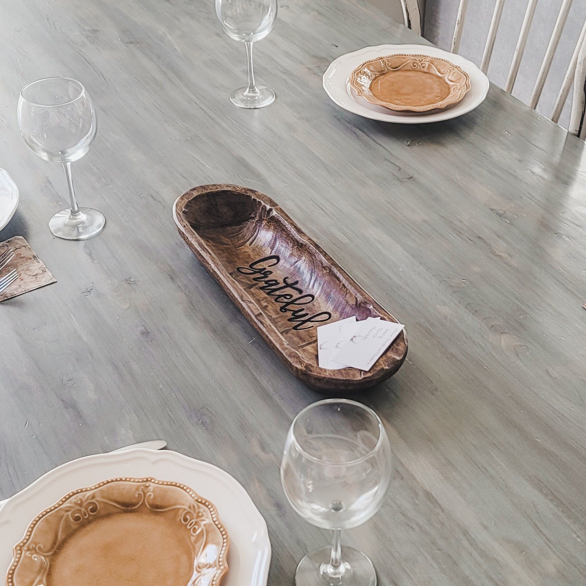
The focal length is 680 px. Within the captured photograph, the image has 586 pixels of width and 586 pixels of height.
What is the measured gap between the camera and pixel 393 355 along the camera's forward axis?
2.58 ft

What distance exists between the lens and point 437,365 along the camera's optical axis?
84cm

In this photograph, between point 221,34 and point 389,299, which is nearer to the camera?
point 389,299

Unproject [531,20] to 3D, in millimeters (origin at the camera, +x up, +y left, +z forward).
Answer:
(623, -545, 1561)

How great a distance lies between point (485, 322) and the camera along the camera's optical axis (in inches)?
35.4

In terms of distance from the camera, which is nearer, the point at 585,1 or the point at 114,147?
the point at 114,147

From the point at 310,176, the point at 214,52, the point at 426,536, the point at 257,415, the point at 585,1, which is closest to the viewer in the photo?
the point at 426,536

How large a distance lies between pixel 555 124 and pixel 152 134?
765mm

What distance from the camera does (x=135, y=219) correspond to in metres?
1.10

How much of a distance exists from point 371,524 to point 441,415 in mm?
165

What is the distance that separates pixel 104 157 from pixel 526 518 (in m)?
0.93

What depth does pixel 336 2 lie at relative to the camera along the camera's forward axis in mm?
1748

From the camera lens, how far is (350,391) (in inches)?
31.0

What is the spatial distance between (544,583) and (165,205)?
0.78m

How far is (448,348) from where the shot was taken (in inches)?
33.9

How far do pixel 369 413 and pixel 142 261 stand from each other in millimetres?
540

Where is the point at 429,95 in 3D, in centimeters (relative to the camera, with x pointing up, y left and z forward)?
(39, -27, 135)

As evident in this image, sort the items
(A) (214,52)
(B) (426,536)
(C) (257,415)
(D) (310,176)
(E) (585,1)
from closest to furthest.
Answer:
(B) (426,536), (C) (257,415), (D) (310,176), (A) (214,52), (E) (585,1)

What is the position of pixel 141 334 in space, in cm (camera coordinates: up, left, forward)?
(-6, 20, 89)

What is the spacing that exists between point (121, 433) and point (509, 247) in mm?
622

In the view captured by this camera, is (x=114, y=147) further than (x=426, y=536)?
Yes

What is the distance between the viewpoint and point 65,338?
89 cm

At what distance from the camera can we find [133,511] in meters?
0.65
